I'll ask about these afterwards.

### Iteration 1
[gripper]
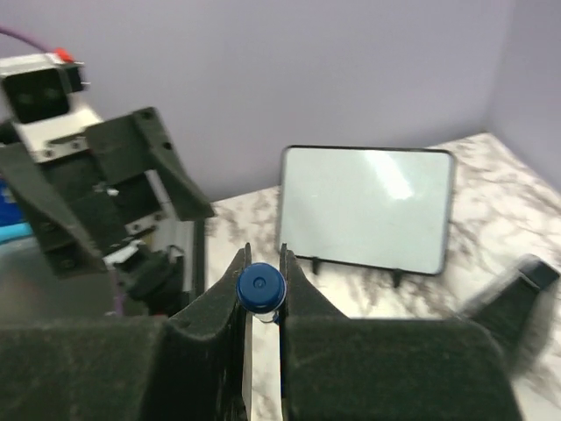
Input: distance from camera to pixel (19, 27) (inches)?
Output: 22.0 inches
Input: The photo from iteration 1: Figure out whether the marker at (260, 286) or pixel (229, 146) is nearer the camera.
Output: The marker at (260, 286)
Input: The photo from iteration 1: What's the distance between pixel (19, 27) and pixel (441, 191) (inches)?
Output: 29.2 inches

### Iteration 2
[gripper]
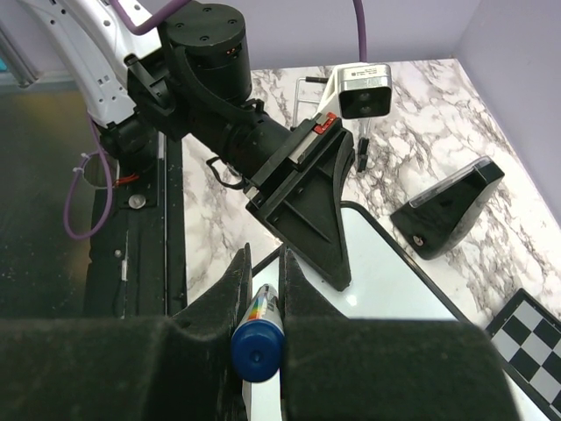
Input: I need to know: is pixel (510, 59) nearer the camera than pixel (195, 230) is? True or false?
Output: False
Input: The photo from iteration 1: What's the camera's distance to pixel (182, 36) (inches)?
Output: 23.8 inches
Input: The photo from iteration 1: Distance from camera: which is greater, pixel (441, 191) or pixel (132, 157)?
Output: Pixel (441, 191)
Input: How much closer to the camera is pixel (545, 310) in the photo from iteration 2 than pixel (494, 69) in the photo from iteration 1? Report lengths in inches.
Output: 7.5 inches
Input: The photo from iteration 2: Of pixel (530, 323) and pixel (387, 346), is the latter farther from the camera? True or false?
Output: False
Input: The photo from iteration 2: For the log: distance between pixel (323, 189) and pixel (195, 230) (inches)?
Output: 15.6 inches
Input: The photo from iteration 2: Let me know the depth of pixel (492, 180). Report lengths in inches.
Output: 18.0 inches
